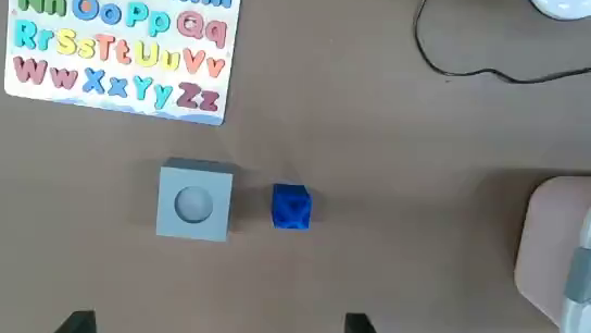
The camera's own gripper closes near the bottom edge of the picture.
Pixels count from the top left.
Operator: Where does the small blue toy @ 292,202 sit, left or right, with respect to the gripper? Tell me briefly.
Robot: I'm going with right.
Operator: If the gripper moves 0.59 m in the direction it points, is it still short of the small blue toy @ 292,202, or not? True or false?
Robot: False
